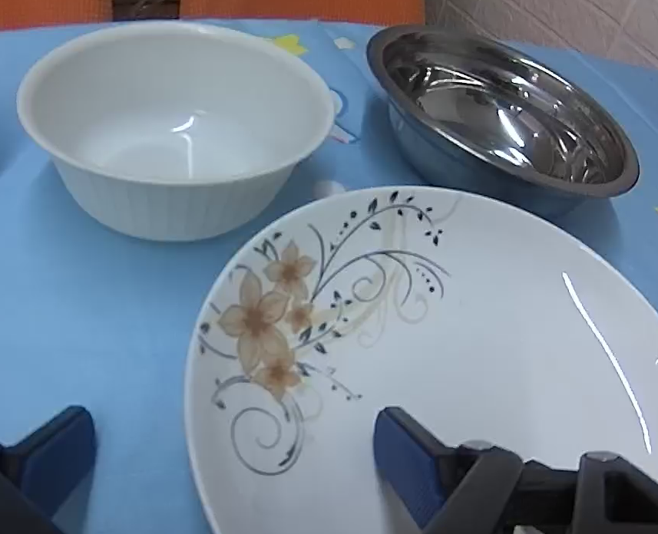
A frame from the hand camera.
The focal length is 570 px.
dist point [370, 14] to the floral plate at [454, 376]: 75.4cm
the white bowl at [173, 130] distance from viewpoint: 24.5cm
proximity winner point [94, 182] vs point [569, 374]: point [94, 182]
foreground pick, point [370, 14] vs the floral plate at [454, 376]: the floral plate at [454, 376]
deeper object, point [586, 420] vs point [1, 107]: point [1, 107]
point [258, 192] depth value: 18.6cm
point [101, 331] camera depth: 17.5cm
